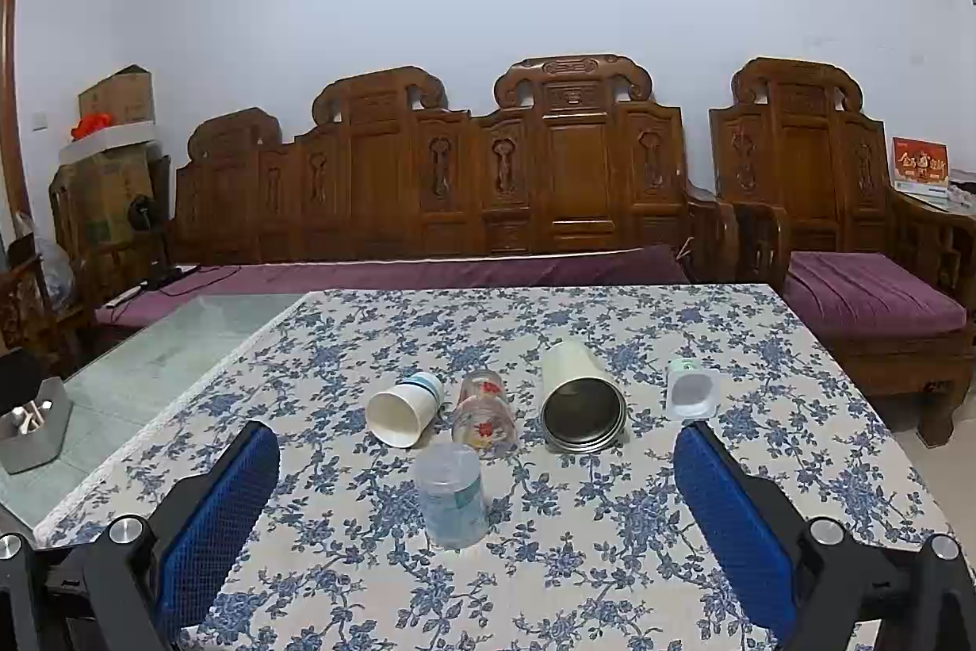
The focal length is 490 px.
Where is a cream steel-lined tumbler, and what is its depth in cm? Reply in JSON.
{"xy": [580, 400], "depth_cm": 51.8}
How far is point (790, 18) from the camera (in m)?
1.236
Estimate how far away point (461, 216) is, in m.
1.645
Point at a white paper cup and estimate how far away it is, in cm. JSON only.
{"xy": [404, 408], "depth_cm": 52.1}
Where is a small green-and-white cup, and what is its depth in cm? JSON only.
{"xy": [691, 388], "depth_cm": 51.6}
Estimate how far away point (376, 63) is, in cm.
164.2
